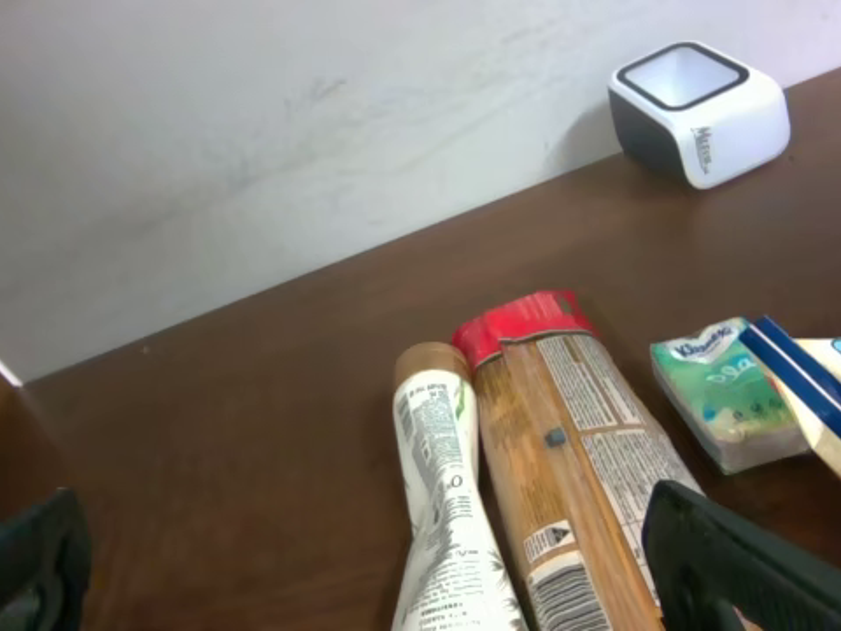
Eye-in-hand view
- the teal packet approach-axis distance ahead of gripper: 16.1 cm
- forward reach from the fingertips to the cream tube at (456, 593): 7.9 cm
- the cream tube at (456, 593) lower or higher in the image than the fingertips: lower
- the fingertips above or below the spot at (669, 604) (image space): above
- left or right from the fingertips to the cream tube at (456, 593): right
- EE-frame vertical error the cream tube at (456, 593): 12.1 cm down
